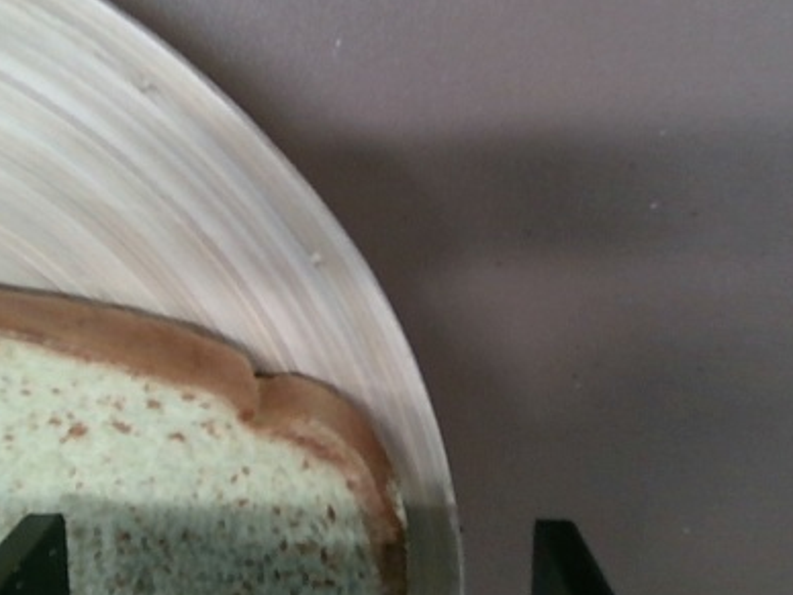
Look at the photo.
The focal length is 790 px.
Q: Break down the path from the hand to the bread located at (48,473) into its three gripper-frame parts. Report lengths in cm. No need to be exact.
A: Left 5 centimeters, up 2 centimeters and back 1 centimeter
